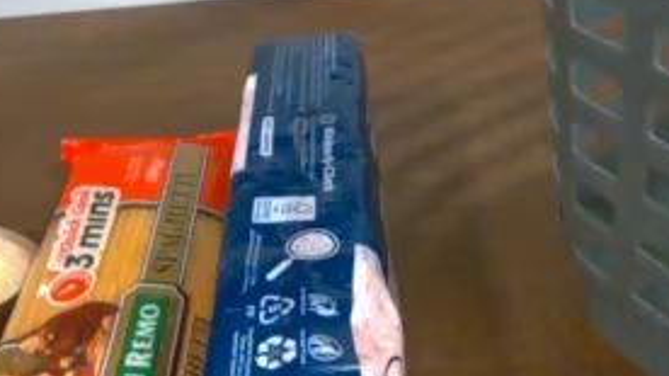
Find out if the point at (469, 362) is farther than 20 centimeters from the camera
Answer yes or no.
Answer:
Yes.
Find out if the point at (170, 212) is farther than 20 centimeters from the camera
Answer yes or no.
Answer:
Yes.
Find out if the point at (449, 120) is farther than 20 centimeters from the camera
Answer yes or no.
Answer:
Yes.
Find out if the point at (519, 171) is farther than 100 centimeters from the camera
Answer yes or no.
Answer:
No.
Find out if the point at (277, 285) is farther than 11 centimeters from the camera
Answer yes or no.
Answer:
Yes.
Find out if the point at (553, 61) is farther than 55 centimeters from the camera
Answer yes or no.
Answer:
No.
